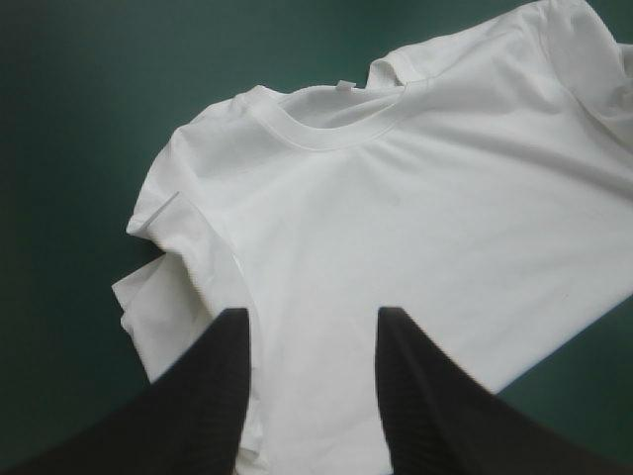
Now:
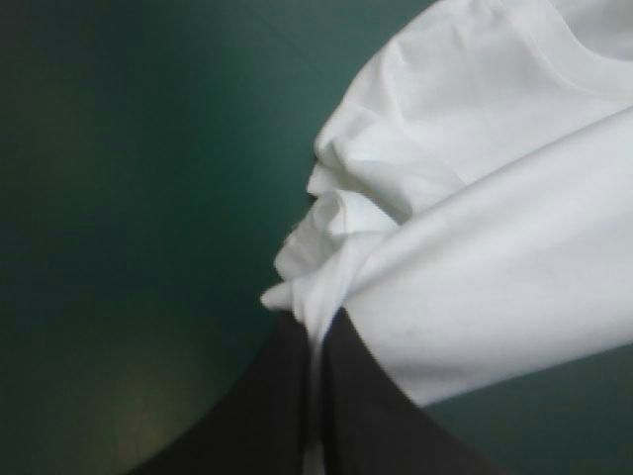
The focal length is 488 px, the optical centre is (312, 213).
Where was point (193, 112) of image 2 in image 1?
[79, 249]
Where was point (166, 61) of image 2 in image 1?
[54, 214]
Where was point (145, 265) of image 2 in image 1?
[48, 373]
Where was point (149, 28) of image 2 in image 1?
[39, 190]
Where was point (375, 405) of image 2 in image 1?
on the gripper
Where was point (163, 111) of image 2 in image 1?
[55, 251]
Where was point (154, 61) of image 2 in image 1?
[45, 215]
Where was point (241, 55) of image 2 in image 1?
[114, 203]
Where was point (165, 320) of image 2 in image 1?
[68, 413]
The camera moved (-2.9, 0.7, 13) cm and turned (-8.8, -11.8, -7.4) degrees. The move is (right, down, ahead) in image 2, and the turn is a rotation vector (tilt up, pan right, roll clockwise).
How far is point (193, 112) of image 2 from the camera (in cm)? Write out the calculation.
Match in image 1: (79, 249)
Lens distortion: small
With the camera's turn undone = (79, 249) rotated by (8.8, 11.8, 7.4) degrees = (194, 152)
Disparity in y = 152 - 112 = 40 px
Pixels from centre = 152 - 213 = -61 px
Depth = (focal length * move down - pixels from centre * move ahead) / disparity = (488 * 0.7 - (-61) * 13) / 40 = (341.6 - (-793)) / 40 = 1134.6 / 40 = 28.4 cm
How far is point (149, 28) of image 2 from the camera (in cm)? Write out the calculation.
Match in image 1: (39, 190)
Lens distortion: small
With the camera's turn undone = (39, 190) rotated by (8.8, 11.8, 7.4) degrees = (164, 92)
Disparity in y = 92 - 28 = 64 px
Pixels from centre = 92 - 213 = -121 px
Depth = (focal length * move down - pixels from centre * move ahead) / disparity = (488 * 0.7 - (-121) * 13) / 64 = (341.6 - (-1573)) / 64 = 1914.6 / 64 = 29.9 cm
